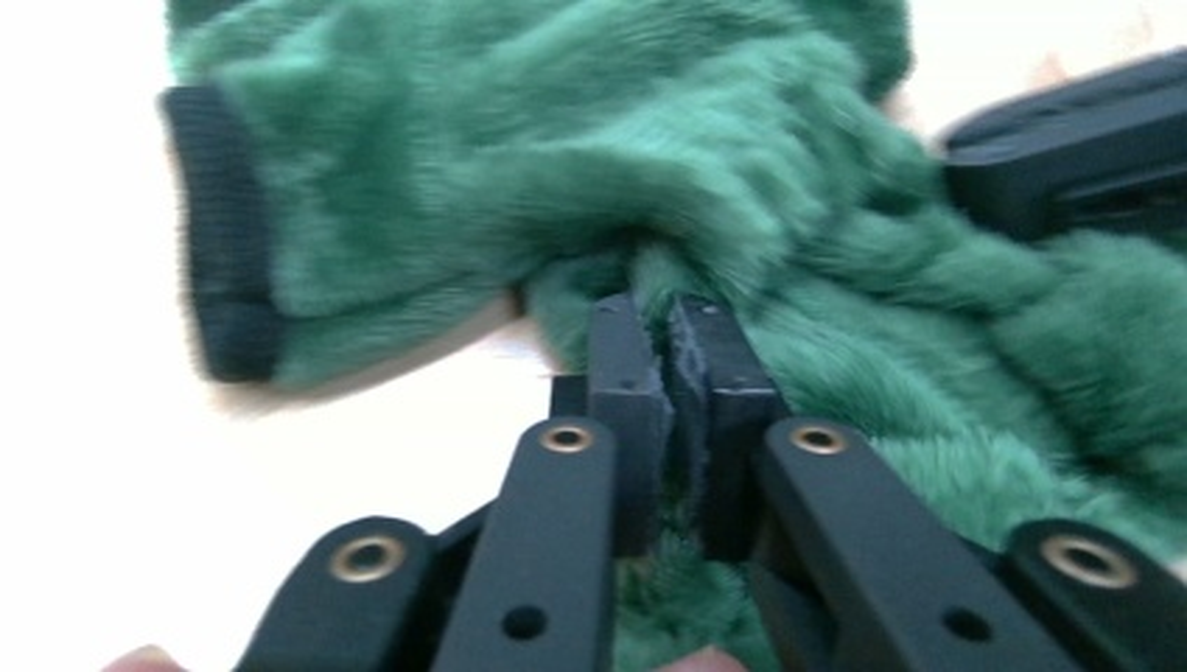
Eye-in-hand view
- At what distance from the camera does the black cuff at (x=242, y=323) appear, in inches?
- 4.0 inches
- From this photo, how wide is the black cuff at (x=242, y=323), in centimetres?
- 1.3 centimetres
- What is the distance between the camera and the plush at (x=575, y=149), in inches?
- 4.1 inches
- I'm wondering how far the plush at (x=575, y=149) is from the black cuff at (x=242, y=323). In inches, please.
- 2.5 inches
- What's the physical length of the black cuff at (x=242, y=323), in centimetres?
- 4.9 centimetres
